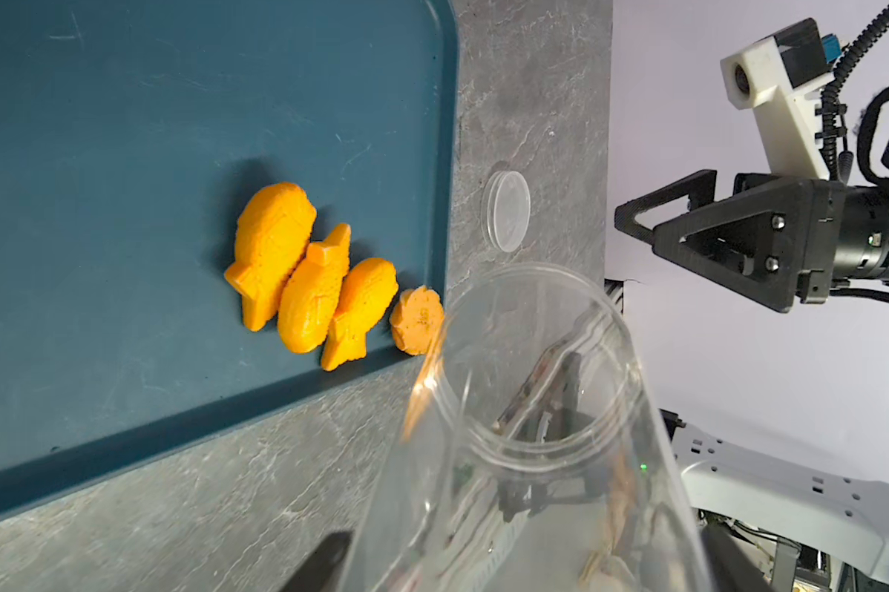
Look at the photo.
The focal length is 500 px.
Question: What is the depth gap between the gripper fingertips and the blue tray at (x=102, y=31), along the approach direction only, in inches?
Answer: Looks like 4.7 in.

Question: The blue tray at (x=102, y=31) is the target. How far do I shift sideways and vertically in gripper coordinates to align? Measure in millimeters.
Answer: It's 135 mm to the left and 82 mm up in the gripper's frame.

